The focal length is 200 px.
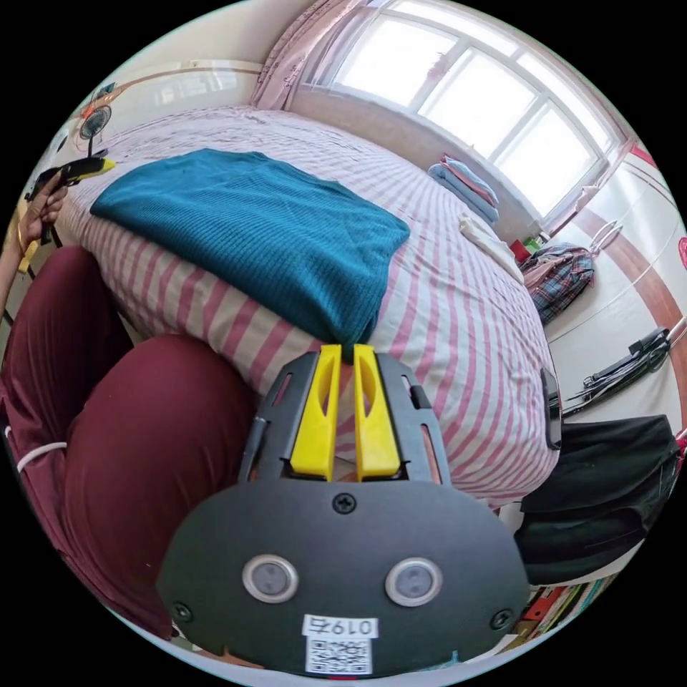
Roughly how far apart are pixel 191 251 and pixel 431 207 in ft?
2.657

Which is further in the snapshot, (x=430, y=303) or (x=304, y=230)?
(x=430, y=303)

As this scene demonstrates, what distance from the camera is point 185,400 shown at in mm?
136

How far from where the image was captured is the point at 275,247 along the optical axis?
0.179 meters

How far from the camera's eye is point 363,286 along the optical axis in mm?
205

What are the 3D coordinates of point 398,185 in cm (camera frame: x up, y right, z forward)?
(65.0, 20.5, 62.7)

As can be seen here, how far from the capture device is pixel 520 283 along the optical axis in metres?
0.631

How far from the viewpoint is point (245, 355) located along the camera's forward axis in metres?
0.193

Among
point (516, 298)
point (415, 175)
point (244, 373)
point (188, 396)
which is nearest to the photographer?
point (188, 396)

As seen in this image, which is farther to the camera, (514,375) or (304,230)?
(514,375)

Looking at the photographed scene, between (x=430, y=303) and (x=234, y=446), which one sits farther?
(x=430, y=303)

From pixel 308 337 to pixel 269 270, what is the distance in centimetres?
7.5

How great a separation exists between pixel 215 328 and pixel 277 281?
0.273 ft

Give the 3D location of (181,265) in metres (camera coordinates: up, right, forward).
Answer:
(0.093, -0.182, 0.166)

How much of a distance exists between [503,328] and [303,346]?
423 mm

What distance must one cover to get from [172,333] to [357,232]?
0.989 ft

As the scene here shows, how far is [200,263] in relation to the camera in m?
0.164

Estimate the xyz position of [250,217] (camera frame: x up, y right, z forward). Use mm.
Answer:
(159, -115, 194)

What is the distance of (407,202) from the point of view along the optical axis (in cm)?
53.8

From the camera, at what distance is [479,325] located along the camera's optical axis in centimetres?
32.4

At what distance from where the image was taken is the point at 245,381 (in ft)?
0.687

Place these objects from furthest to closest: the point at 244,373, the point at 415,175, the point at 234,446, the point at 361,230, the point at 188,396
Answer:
the point at 415,175 → the point at 361,230 → the point at 244,373 → the point at 234,446 → the point at 188,396

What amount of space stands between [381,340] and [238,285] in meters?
0.160
